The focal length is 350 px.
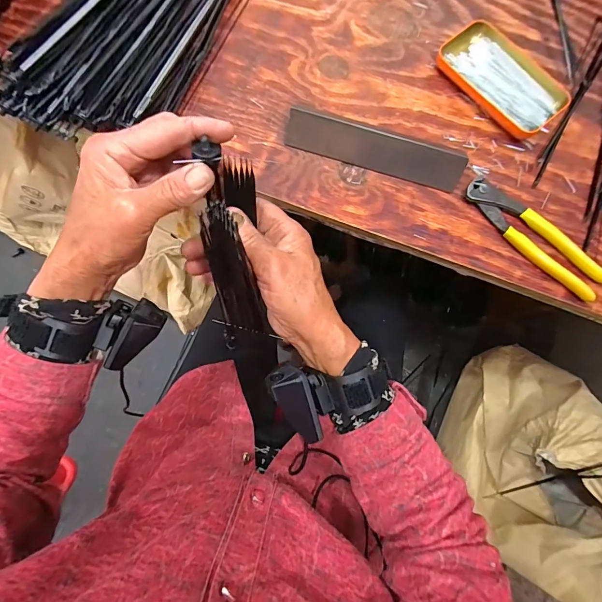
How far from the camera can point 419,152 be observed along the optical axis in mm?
374

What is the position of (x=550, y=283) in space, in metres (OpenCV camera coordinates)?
(0.253, -0.017, 0.357)

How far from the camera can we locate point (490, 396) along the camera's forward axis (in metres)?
0.743

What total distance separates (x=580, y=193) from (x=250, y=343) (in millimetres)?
452

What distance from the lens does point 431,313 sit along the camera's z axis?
3.594 ft

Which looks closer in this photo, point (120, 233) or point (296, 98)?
point (120, 233)

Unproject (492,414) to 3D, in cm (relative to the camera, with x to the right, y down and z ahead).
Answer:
(39.9, 23.8, 73.4)

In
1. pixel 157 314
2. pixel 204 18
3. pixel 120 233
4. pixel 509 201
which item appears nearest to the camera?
pixel 120 233

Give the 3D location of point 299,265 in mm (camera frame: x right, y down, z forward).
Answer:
(-1, -27, 266)

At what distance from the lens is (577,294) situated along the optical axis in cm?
35.8

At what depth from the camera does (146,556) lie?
220 mm

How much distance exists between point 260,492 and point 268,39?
49.3 centimetres

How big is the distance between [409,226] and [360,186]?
7.0 cm

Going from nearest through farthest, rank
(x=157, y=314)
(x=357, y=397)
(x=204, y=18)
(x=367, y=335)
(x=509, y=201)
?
1. (x=357, y=397)
2. (x=157, y=314)
3. (x=509, y=201)
4. (x=204, y=18)
5. (x=367, y=335)

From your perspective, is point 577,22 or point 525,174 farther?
point 577,22

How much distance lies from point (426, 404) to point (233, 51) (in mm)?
1014

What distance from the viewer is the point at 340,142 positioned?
14.96 inches

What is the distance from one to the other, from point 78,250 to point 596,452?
0.737 m

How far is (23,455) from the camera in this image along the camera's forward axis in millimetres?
275

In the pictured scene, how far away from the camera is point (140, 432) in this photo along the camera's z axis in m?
0.476

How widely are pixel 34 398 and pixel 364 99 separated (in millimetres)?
435

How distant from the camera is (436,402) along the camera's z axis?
107.2cm
